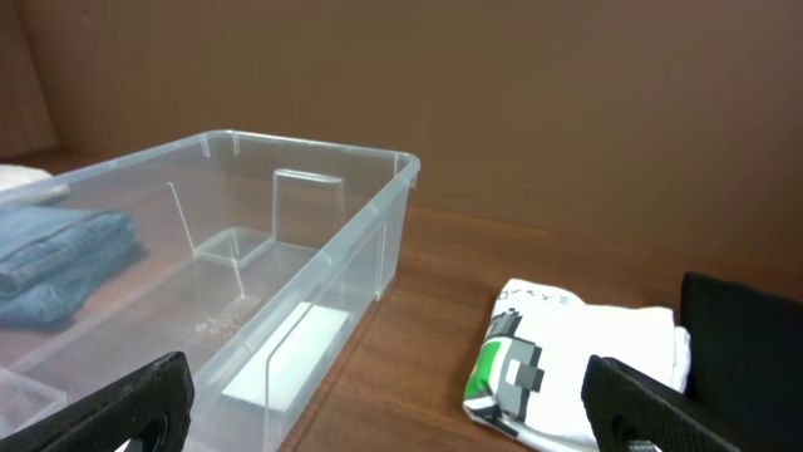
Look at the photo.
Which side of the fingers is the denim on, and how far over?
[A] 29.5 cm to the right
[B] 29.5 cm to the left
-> [B]
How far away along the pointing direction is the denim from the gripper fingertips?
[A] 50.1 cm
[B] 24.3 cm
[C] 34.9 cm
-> [B]
